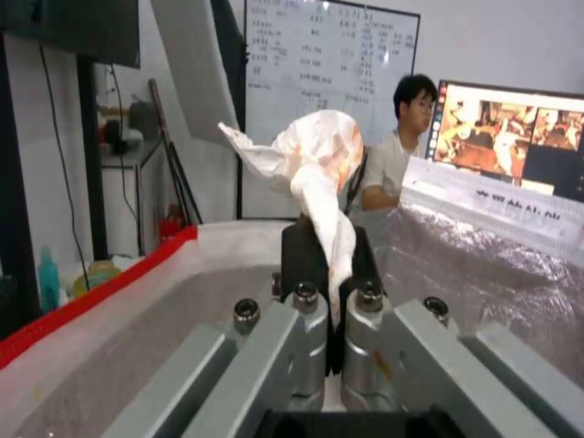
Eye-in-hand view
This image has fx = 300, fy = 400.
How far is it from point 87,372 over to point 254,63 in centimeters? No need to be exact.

260 centimetres

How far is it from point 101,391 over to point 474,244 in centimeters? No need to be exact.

26 centimetres

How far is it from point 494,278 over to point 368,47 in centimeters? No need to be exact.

279 centimetres

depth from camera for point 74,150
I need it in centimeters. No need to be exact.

106 centimetres

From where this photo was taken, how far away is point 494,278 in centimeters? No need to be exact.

22 centimetres

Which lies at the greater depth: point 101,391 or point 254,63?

point 254,63

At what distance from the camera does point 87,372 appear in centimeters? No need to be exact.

15 centimetres

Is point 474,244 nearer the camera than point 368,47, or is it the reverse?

point 474,244

